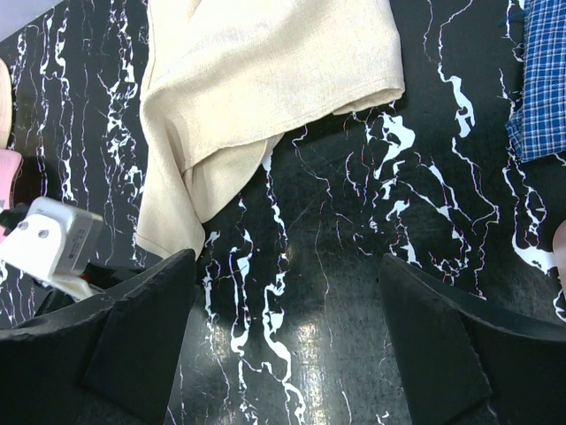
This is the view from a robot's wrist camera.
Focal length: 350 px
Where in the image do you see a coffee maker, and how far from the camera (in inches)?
No coffee maker visible.

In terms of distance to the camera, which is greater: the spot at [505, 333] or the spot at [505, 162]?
spot at [505, 162]

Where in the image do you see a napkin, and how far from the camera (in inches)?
[257, 80], 13.4 inches

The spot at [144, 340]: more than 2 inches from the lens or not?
Yes.

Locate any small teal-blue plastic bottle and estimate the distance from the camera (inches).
No small teal-blue plastic bottle in view.

